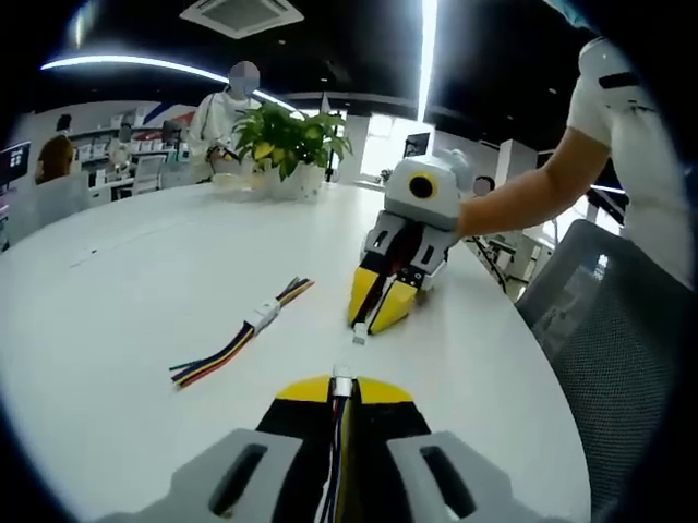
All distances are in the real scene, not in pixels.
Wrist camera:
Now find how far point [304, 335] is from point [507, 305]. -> 0.273 meters.
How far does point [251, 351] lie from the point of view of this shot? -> 0.136 meters.
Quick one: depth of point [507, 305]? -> 0.261 meters.
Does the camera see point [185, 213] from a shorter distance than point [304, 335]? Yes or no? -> No.
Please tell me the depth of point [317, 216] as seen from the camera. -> 0.520 meters.
